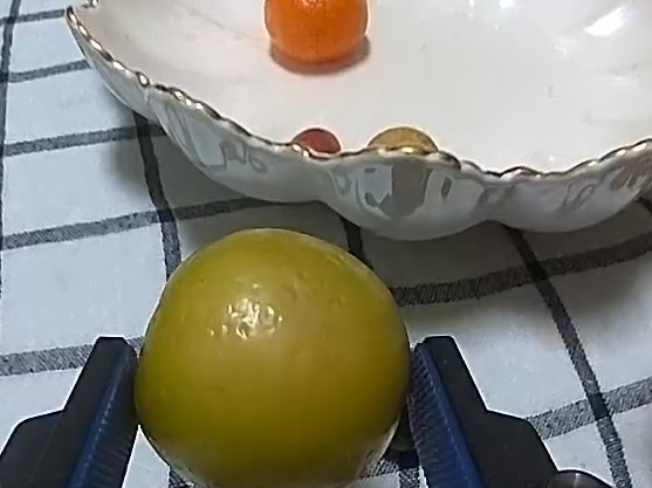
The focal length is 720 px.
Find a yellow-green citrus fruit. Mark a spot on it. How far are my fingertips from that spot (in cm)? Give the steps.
Where the fingertips would meet: pixel (271, 358), depth ~ 13.1 cm
Yellow-green citrus fruit: pixel (270, 365), depth ~ 9.8 cm
Ahead = object depth - fingertip depth = 9.8 - 13.1 = -3.3 cm
Right of the fingertips ~ 0.0 cm
Down from the fingertips ~ -0.8 cm
Total distance = sqrt(ahead**2 + right**2 + down**2) = sqrt((-3.3)**2 + 0.0**2 + (-0.8)**2) = 3.4 cm
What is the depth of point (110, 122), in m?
0.291
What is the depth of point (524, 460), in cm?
8.0
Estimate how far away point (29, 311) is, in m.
0.220
